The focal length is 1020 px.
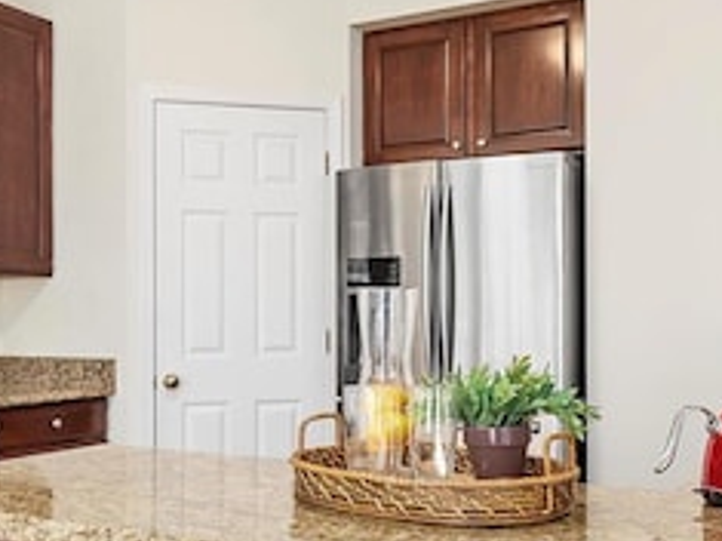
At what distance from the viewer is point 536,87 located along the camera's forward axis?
3.92 meters

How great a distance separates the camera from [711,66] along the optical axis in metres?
3.48

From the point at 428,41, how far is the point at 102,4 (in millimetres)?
1297

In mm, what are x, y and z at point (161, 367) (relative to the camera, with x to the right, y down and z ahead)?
(-770, 374, 3861)

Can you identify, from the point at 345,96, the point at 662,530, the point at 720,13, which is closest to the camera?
the point at 662,530

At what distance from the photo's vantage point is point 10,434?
137 inches

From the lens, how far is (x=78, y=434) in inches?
149

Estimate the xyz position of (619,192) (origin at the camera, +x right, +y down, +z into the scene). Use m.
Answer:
(0.90, -0.27, 3.62)

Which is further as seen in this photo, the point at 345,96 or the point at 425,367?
the point at 345,96

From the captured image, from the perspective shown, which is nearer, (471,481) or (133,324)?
(471,481)

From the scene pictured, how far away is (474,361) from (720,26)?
1.39 m

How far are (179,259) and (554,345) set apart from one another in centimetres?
146

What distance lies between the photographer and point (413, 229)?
373 centimetres

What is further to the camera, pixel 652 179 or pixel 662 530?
pixel 652 179

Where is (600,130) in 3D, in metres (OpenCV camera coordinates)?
(0.85, -0.49, 3.68)

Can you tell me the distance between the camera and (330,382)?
13.5 ft

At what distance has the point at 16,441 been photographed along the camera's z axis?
350 centimetres

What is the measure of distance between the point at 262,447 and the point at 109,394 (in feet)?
2.10

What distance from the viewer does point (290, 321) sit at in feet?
13.4

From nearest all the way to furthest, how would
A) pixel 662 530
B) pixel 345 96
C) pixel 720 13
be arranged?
pixel 662 530, pixel 720 13, pixel 345 96

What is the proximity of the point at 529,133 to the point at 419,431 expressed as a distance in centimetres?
274

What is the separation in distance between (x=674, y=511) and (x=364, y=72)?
3.21 metres

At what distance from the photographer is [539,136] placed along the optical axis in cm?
391
